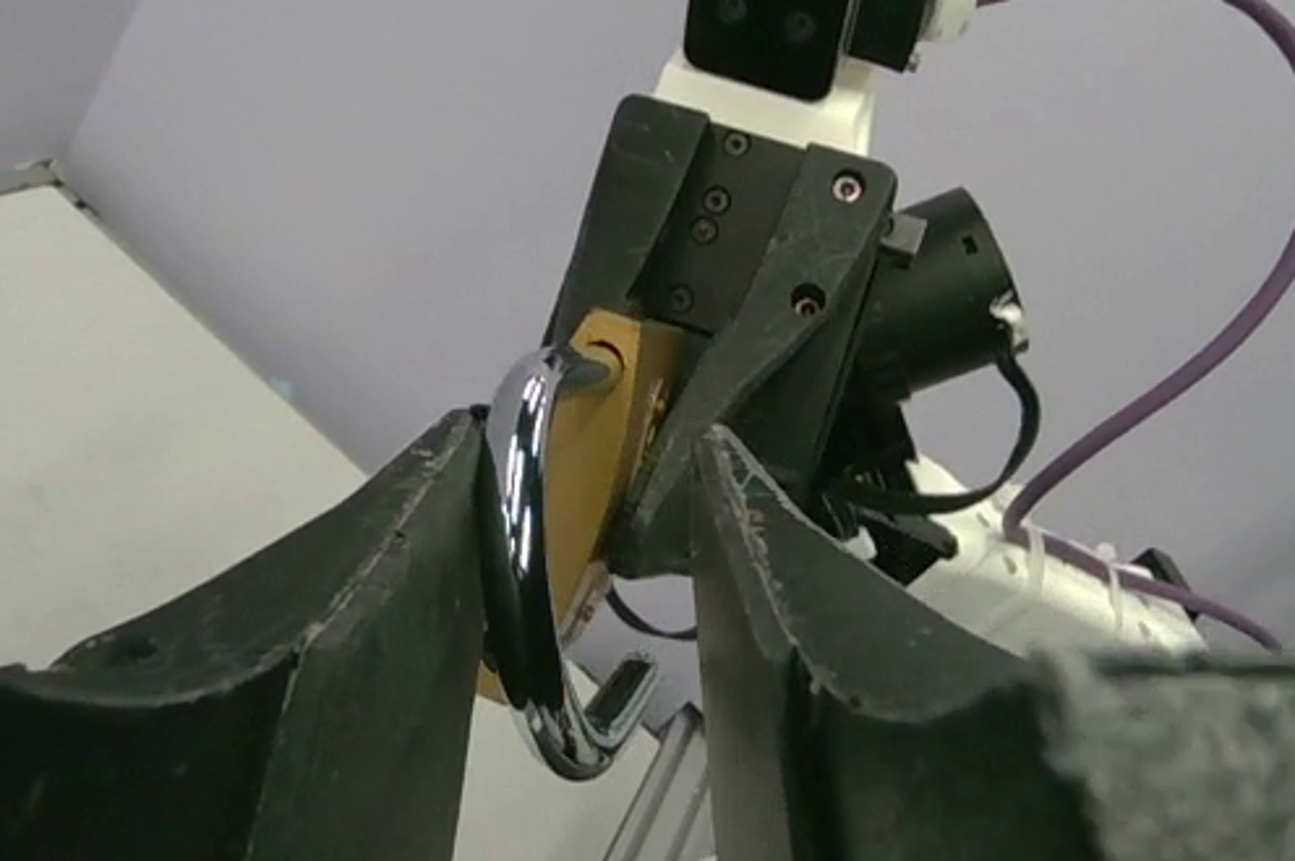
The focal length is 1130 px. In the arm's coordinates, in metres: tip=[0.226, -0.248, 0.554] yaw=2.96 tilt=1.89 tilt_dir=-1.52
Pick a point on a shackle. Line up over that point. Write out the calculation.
Shackle: pixel (523, 468)
Going straight down, the gripper lands: below the image
Error right in the image: about -0.005 m
Error up in the image: about -0.004 m
Image right, in the arm's axes = (cos(yaw), sin(yaw)) = (cos(2.96), sin(2.96)) = (-0.984, 0.181)
Image up, in the arm's axes = (-sin(yaw), cos(yaw)) = (-0.181, -0.984)
Move = error right * image right + error up * image up = -0.005 * (-0.984, 0.181) + (-0.004) * (-0.181, -0.984) = (0.006, 0.003) m
Goal = tip + move = (0.226, -0.248) + (0.006, 0.003) = (0.232, -0.245) m
Distance to move = sqrt(0.006^2 + 0.003^2) = 0.007 m
Lined up before moving (within 0.02 m)? 0.007 < 0.02, so yes
